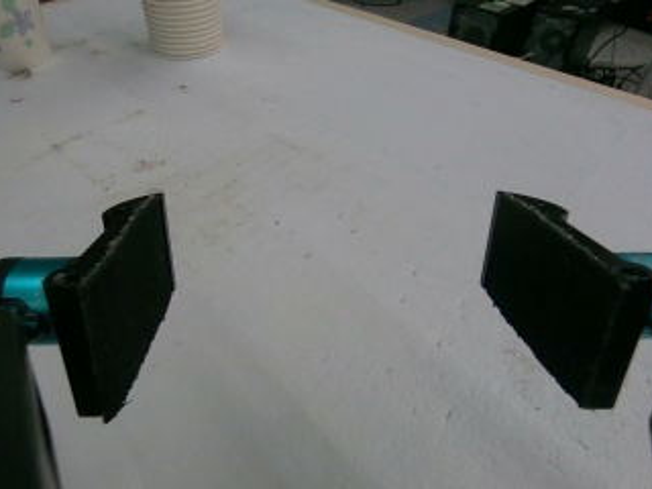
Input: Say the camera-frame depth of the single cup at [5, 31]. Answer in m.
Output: 0.36 m
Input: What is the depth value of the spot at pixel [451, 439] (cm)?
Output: 17 cm
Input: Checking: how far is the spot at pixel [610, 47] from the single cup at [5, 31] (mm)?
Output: 2216 mm
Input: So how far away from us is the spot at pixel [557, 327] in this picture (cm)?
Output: 9 cm
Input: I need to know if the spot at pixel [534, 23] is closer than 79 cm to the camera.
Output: nope
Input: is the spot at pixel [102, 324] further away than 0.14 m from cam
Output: nope
